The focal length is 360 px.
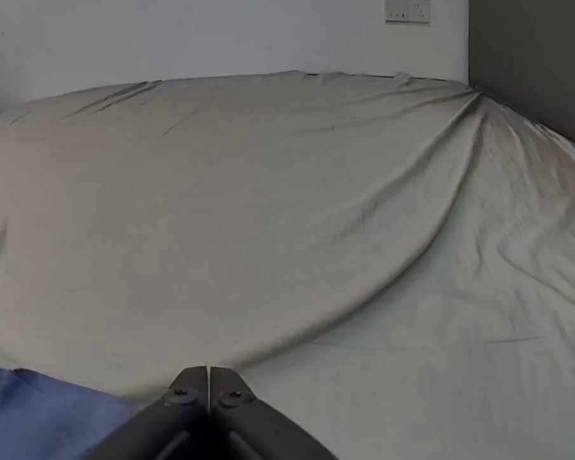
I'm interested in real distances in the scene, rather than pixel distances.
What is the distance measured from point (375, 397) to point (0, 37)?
6.334 ft

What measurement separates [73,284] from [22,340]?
8.9cm

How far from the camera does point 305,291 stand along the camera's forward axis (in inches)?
13.62

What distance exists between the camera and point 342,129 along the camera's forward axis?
2.396 feet

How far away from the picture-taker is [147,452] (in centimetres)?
6.2

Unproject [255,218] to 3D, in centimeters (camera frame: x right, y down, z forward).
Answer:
(-4.0, -1.5, 45.4)

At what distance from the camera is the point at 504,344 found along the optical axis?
281 millimetres

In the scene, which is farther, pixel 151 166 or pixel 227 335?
pixel 151 166

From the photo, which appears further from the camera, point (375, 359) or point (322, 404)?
point (375, 359)

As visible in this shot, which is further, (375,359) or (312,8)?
(312,8)

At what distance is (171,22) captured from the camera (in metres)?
1.183

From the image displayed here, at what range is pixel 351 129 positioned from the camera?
2.386 feet

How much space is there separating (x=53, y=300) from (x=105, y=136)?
22.65 inches

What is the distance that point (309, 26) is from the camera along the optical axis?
119.3cm

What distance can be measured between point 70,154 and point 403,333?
0.734m

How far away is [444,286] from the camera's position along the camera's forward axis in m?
0.346

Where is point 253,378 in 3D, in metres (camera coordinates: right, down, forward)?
(-0.022, 0.115, 0.264)

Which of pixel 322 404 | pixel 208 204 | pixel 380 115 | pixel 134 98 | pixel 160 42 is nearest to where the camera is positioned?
pixel 322 404

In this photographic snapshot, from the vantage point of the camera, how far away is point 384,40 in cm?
121.0

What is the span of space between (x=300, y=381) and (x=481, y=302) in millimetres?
196

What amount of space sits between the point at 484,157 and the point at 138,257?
61.2 centimetres

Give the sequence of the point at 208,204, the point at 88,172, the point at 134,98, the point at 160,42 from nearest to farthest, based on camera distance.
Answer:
the point at 208,204 < the point at 88,172 < the point at 134,98 < the point at 160,42

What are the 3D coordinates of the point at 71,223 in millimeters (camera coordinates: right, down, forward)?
(-305, -8, 449)
